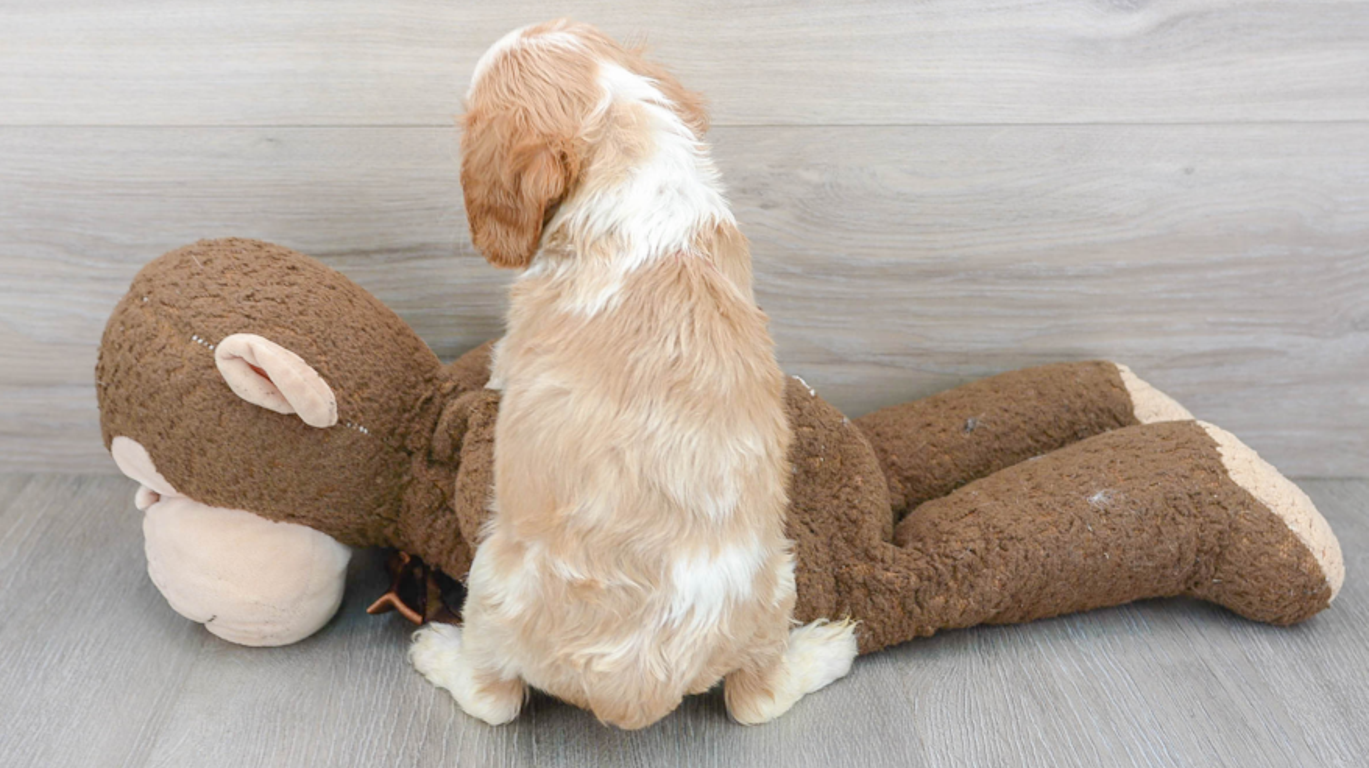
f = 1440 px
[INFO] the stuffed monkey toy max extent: 52 centimeters
